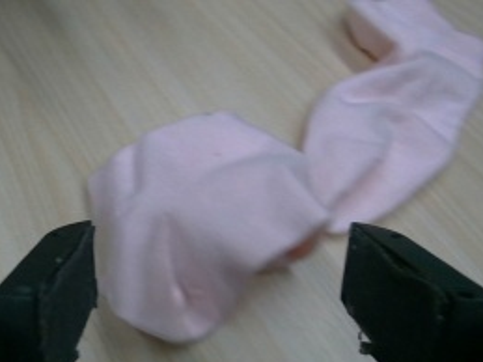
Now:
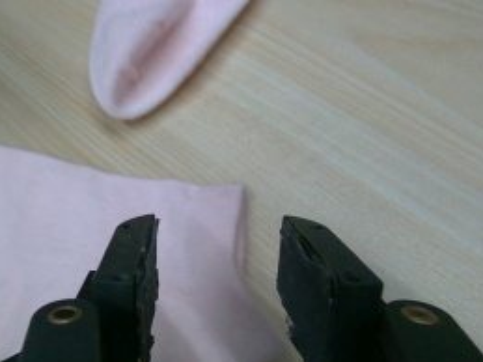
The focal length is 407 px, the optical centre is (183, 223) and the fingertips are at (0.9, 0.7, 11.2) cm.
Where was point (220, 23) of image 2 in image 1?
[417, 178]
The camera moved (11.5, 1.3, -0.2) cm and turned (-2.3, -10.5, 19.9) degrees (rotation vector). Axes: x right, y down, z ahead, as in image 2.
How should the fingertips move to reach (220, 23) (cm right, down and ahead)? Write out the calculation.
Same point in image 1: (417, 178)
Lens distortion: small
Corrected for the turn = (417, 178) rotated by (2.3, 10.5, -19.9) degrees = (492, 52)
Shift in x = 492 - 220 = 272 px
Pixels from centre = 492 - 183 = 309 px
Depth = (focal length · move right - pixels from centre · move ahead) / shift = (407 · 11.5 - 309 · (-0.2)) / 272 = (4680.5 - (-61.8)) / 272 = 4742.3 / 272 = 17.4 cm
Right of the camera = (x - centre x) · depth / focal length = (220 - 183) · 17.4 / 407 = 1.6 cm
Down from the camera = (y - centre y) · depth / focal length = (23 - 223) · 17.4 / 407 = -8.6 cm
From the fingertips = (right, down, depth) - fingertips = (1.6, -8.6, 17.4) - (0.9, 0.7, 11.2) = (0.7, -9.3, 6.2) cm
Would closing now pinch that exact spot? no
